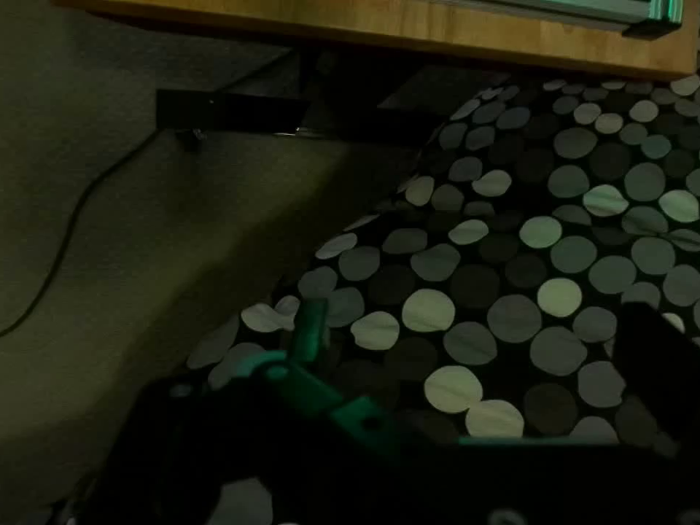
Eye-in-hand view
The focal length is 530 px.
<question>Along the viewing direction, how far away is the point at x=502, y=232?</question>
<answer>0.585 m</answer>
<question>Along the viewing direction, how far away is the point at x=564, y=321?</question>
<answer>0.522 m</answer>
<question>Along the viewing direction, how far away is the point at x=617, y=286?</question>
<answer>0.522 m</answer>
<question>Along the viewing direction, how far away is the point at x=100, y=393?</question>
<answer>1.276 m</answer>
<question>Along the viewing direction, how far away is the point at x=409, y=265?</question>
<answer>0.614 m</answer>
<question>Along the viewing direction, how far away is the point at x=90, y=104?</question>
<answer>1.222 m</answer>
